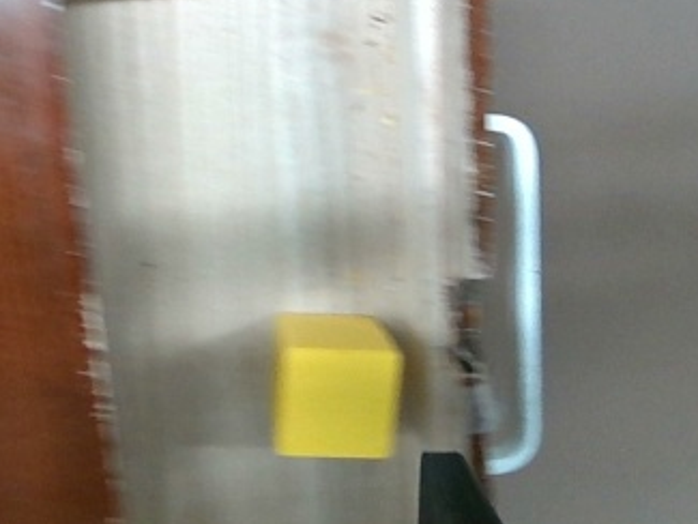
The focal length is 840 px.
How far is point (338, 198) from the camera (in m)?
0.390
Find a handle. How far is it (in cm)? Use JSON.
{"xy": [531, 413], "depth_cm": 38.0}
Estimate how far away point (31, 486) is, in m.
0.309
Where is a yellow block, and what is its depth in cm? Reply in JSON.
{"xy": [340, 361], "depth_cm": 34.9}
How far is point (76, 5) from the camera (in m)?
0.368
